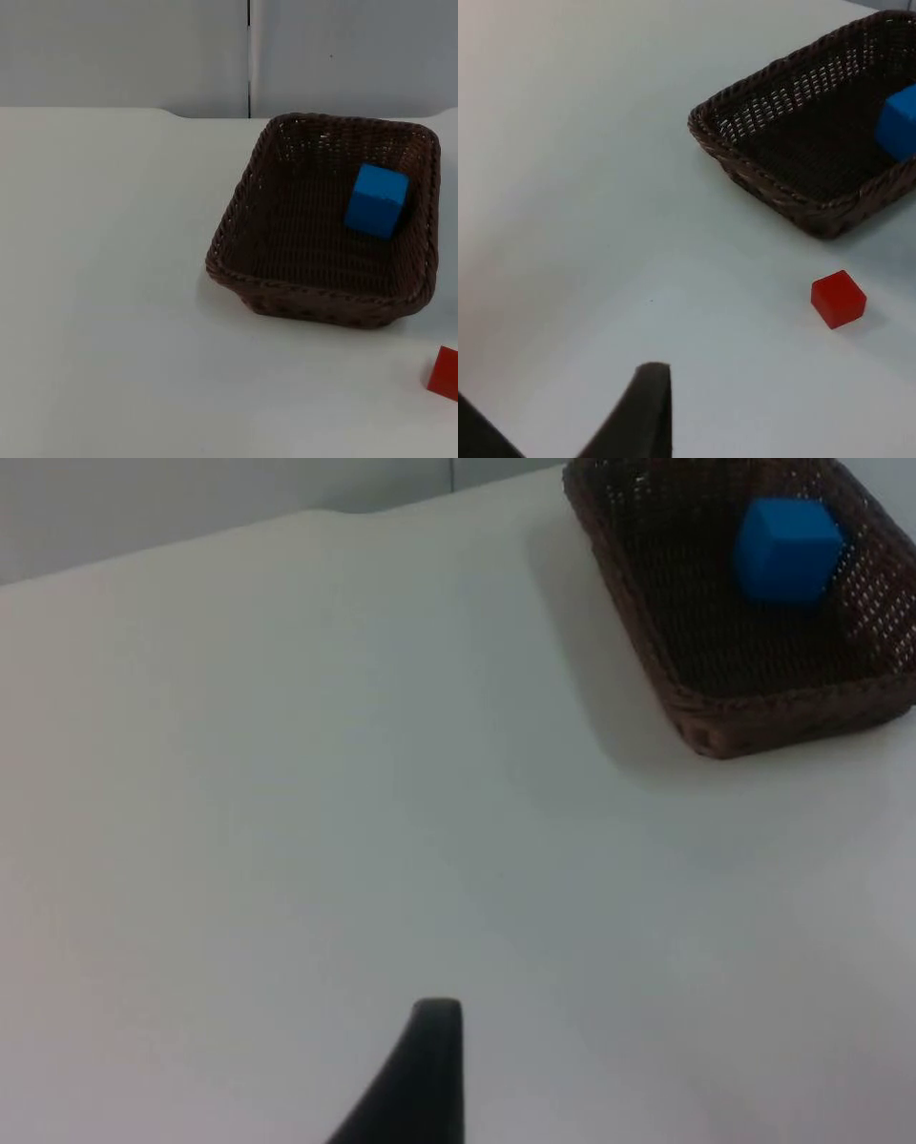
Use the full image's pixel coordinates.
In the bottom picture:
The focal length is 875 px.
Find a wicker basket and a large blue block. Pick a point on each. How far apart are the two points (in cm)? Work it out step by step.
Wicker basket: at (631, 601), depth ≈ 53.2 cm
Large blue block: at (783, 550), depth ≈ 57.5 cm
Offset in the image plane ≈ 11.5 cm
Depth offset = 57.5 - 53.2 = 4.3 cm
Straight-line distance = √(offset in the image plane² + depth offset²) = √(11.5² + 4.3²) = 12.3 cm
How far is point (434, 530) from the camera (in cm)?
71.1
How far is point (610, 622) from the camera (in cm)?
62.8
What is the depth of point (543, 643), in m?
0.616
